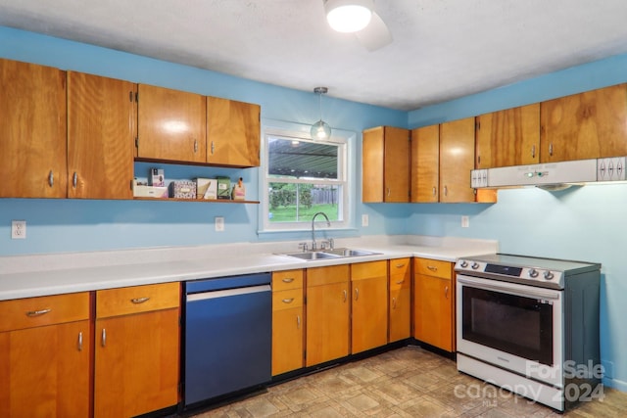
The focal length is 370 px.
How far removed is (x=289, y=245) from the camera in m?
3.45

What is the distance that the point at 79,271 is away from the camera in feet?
7.79

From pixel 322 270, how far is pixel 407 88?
194 centimetres

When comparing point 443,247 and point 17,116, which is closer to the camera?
point 17,116

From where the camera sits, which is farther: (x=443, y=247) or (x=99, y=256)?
(x=443, y=247)

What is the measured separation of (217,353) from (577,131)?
2935 mm

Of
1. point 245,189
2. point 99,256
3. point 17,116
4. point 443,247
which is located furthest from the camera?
point 443,247

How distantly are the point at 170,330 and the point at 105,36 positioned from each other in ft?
6.42

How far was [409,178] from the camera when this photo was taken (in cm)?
397

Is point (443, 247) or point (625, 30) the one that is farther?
point (443, 247)

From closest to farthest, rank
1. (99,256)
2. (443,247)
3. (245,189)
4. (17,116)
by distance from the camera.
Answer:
(17,116) < (99,256) < (245,189) < (443,247)

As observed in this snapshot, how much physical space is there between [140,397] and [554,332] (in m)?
2.62

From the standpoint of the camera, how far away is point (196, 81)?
299 centimetres

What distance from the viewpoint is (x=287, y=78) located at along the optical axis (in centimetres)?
324

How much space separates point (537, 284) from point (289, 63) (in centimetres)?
240

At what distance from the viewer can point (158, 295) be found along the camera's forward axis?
2.23 metres

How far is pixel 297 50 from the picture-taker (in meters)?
2.66

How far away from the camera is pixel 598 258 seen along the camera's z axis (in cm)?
281

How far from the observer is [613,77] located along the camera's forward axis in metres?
2.74

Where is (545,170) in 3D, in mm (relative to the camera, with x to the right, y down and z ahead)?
(1635, -270, 2609)

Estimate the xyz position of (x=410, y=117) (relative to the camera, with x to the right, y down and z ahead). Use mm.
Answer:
(1164, -1088, 4414)

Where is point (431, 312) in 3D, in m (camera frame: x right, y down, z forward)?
(1.07, 0.94, 3.34)

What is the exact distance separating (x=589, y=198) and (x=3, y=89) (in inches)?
157
